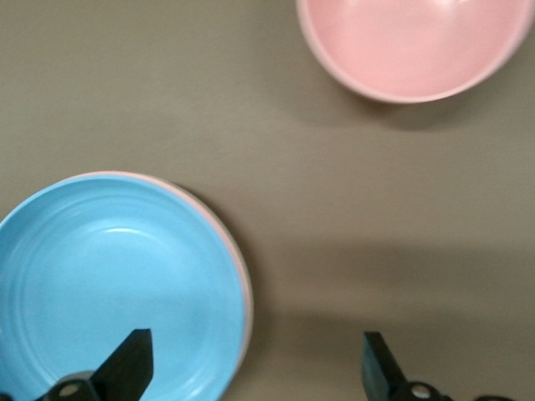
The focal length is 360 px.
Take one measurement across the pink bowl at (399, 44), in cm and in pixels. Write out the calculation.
Physical size ≈ 12.1 cm
Edges: (310, 44), (518, 44)
Size in the image = 518 - 310 = 208 px
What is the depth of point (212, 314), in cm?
27.0
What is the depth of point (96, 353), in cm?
28.8
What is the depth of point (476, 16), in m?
0.232
